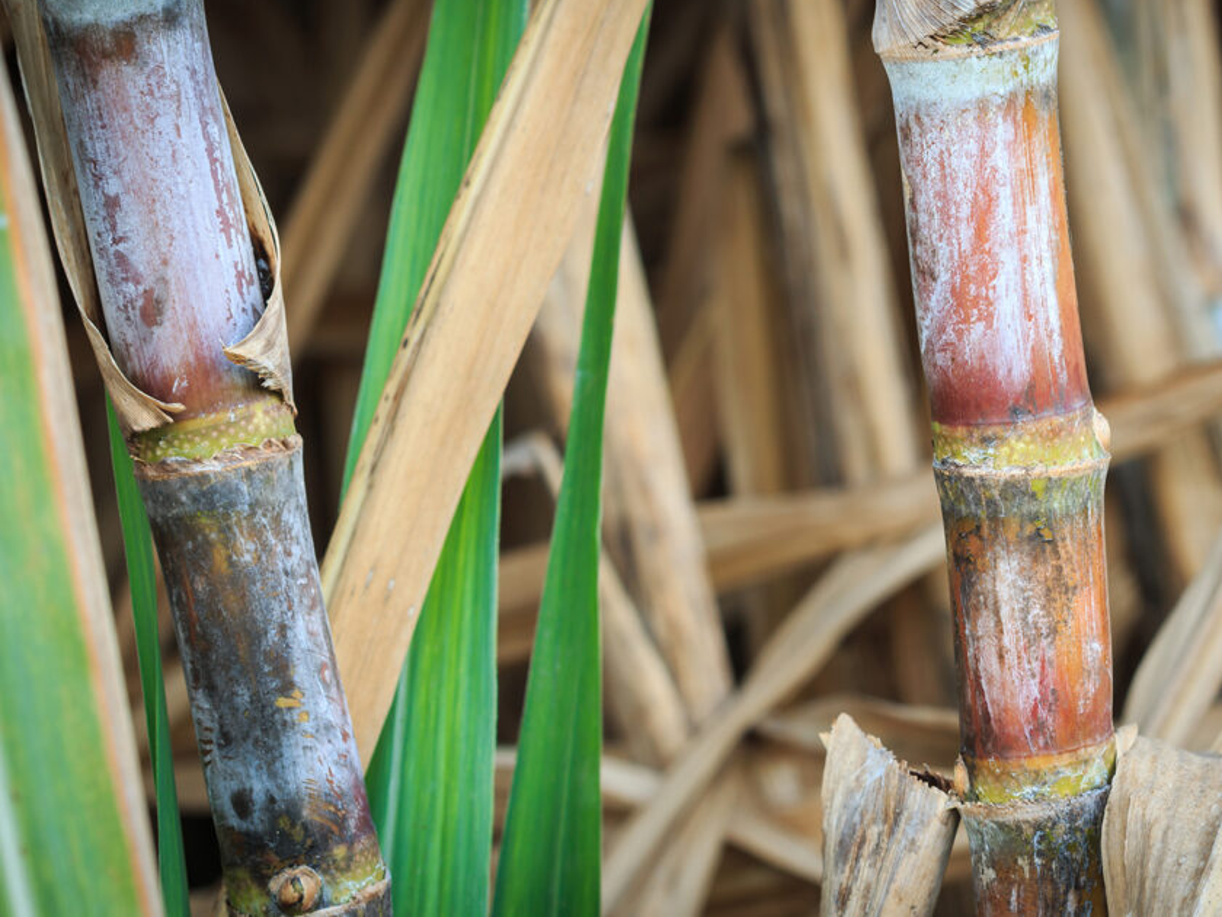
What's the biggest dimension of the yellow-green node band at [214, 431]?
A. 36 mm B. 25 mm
A
